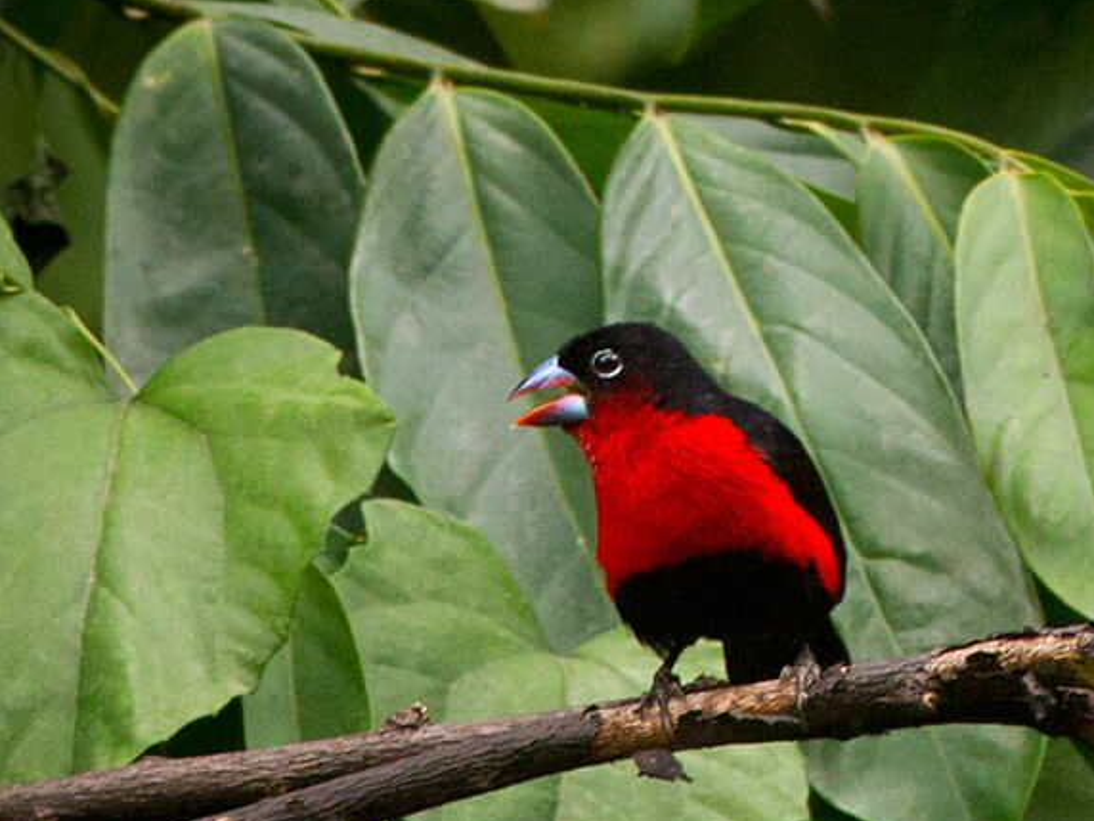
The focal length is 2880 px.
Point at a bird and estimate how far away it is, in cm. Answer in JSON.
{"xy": [697, 506], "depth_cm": 58.6}
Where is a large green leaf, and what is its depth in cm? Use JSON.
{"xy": [867, 456], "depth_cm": 57.7}
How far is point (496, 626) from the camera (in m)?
0.55
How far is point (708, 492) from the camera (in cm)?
58.6
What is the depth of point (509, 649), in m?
0.55
